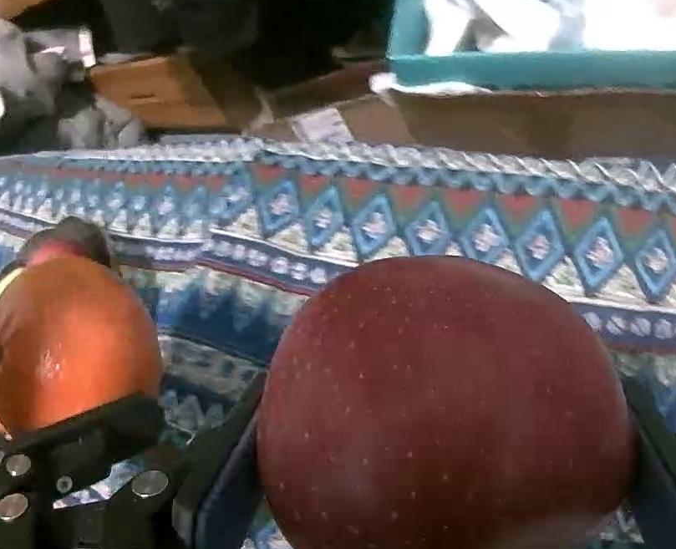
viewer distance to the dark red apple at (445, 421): 76 mm.
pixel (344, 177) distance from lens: 349 mm.
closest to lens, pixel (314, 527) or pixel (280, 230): Pixel (314, 527).
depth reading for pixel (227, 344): 323 mm.
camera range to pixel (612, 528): 216 mm.
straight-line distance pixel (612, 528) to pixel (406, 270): 217 mm.
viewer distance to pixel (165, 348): 331 mm.
